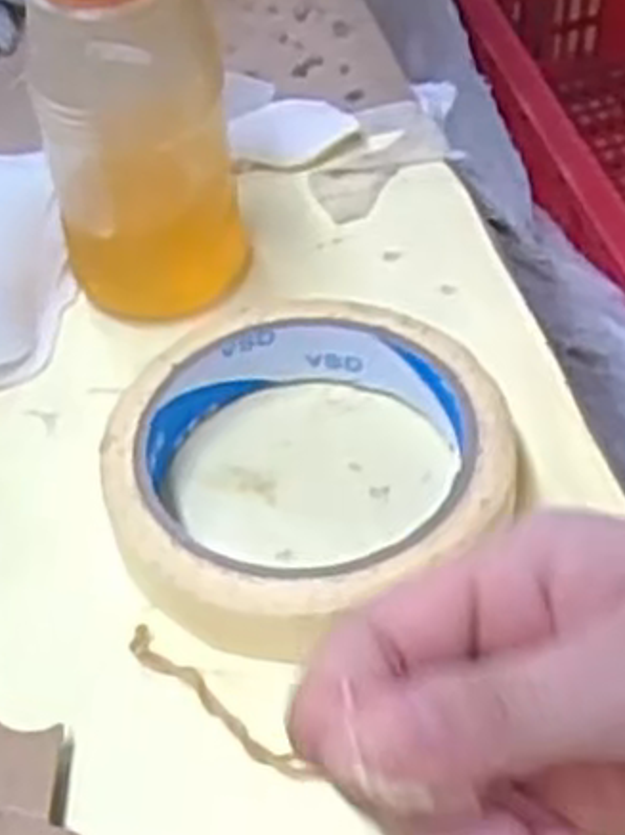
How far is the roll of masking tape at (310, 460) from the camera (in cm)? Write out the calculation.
Edge pixels: (131, 578), (466, 349)
Real size ≈ 10.0 cm
Apparent size = √((466 − 131)² + (578 − 349)²) = 406 px
Focal length ≈ 1410 px
Distance from the camera = focal length × real size ÷ apparent size = 1410 × 10.0 ÷ 406 = 34.7 cm
